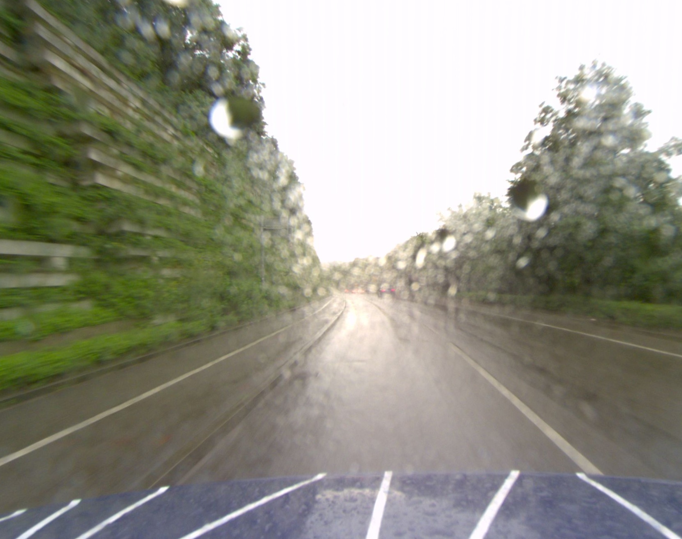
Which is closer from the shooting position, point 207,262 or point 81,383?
point 81,383

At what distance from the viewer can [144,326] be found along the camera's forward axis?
945 cm

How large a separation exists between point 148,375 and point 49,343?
5.46ft

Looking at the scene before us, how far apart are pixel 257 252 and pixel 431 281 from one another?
21.8 meters

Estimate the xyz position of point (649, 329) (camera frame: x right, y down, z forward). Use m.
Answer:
(7.61, 1.46, 8.24)

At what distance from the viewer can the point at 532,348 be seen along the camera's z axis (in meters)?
7.86

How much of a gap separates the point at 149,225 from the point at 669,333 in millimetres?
12640

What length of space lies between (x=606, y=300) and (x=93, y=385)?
44.9 feet

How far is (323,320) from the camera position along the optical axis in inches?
628

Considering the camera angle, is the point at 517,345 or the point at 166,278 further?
the point at 166,278

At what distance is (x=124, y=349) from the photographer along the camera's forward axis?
745cm

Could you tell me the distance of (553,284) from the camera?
659 inches

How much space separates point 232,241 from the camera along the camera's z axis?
54.9 ft

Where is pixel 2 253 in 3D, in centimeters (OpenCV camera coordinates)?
(-583, -27, 746)

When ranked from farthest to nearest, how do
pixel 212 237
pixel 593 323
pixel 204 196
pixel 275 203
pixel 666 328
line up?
pixel 275 203 > pixel 204 196 > pixel 212 237 > pixel 593 323 > pixel 666 328

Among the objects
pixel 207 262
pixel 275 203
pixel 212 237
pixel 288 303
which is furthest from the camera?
pixel 275 203

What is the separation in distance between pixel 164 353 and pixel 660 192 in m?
14.9

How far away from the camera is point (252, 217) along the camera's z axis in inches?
946

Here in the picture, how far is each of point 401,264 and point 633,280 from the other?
40.6m

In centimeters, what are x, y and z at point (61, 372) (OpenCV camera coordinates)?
(-403, 153, 606)

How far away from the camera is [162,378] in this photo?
664cm

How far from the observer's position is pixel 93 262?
9525mm

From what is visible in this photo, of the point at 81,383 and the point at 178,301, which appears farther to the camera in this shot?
the point at 178,301
